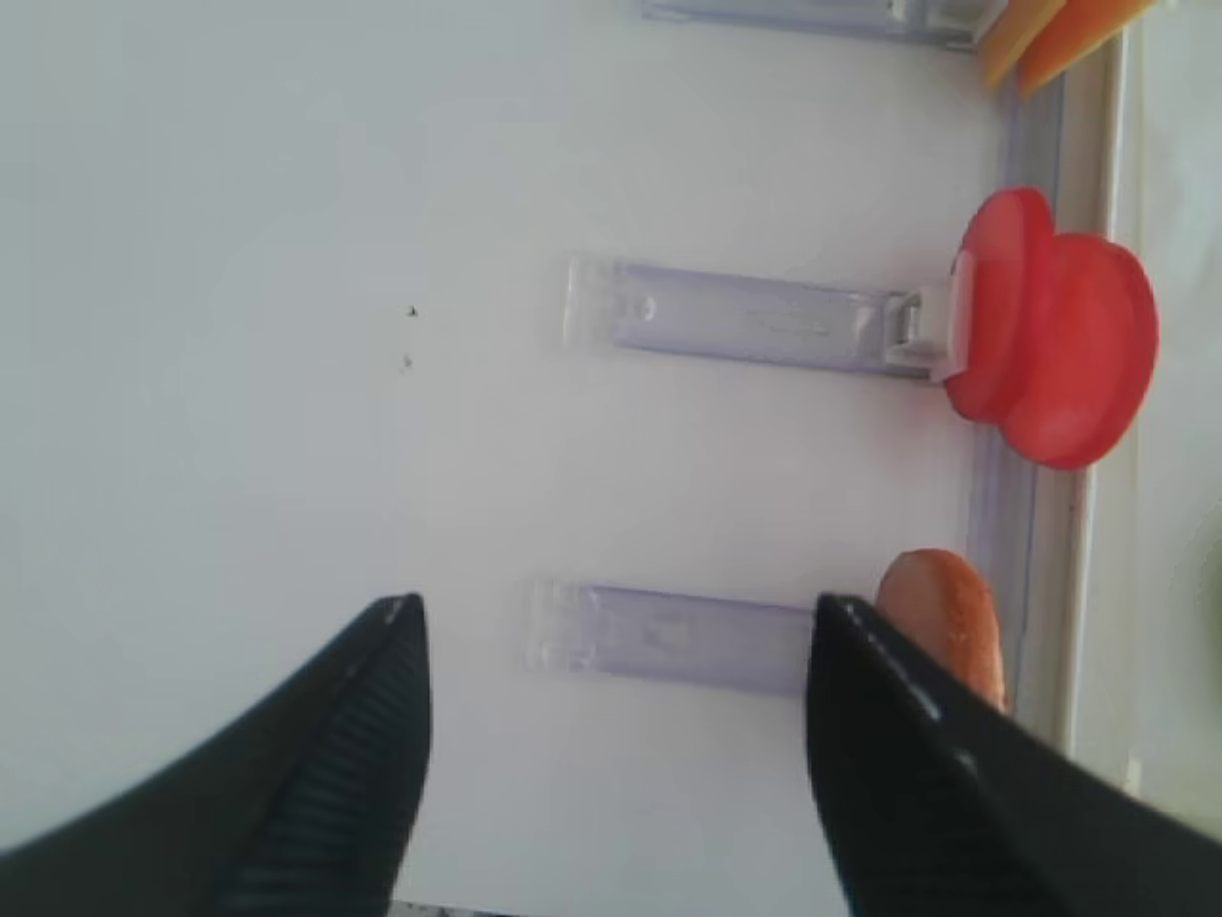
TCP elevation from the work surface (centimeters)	24.6
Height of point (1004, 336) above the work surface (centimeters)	7.1
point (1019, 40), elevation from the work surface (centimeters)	4.2
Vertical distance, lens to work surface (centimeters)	36.9
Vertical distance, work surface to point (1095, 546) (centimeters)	0.0
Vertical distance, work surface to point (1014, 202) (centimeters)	6.9
